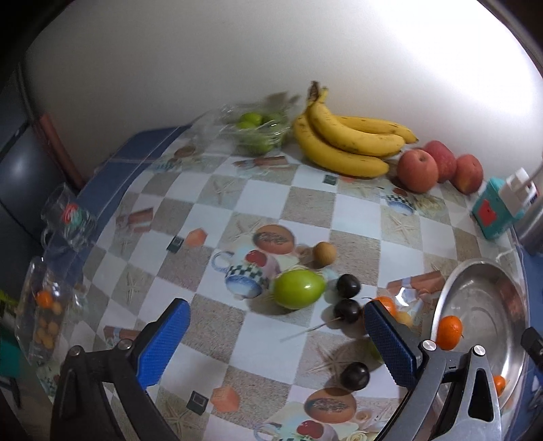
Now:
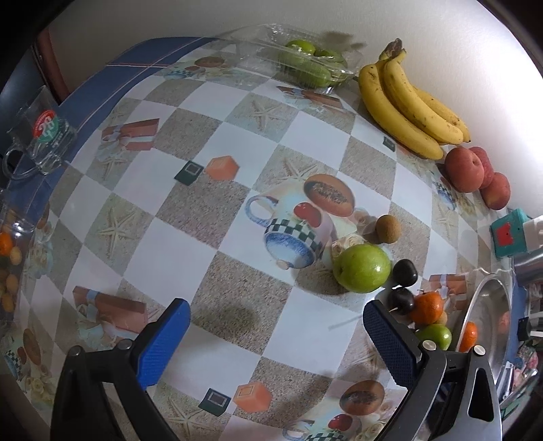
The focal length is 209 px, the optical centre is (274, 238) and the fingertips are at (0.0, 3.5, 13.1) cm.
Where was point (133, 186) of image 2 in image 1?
[141, 257]
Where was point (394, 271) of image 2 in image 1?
[338, 287]
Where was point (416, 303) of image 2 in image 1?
[361, 310]
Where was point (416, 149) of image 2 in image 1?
[358, 173]
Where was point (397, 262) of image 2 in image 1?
[339, 279]
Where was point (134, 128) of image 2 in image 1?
[137, 216]
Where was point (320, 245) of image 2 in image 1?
[266, 279]
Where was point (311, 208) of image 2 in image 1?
[258, 253]
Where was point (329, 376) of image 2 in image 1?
[287, 383]
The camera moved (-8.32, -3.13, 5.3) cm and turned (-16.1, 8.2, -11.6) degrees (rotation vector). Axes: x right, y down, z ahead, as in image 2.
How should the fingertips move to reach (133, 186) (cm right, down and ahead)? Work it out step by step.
Match in image 1: (141, 257)
Lens distortion: too large to triangulate
Depth ≈ 16.6 cm
Right of the camera ≈ -13.8 cm
Down from the camera ≈ -5.1 cm
From the fingertips = (right, down, depth) - fingertips = (-13.8, -5.1, 16.6) - (0.0, 3.5, 13.1) = (-13.8, -8.6, 3.5) cm
Would closing now pinch that exact spot? no
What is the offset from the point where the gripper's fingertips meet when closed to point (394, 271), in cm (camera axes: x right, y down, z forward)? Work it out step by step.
Match in image 1: (338, 287)
Lens distortion: too large to triangulate
Depth ≈ 16.9 cm
Right of the camera ≈ 11.1 cm
Down from the camera ≈ 3.0 cm
From the fingertips = (right, down, depth) - fingertips = (11.1, 3.0, 16.9) - (0.0, 3.5, 13.1) = (11.1, -0.5, 3.8) cm
Would closing now pinch that exact spot? no
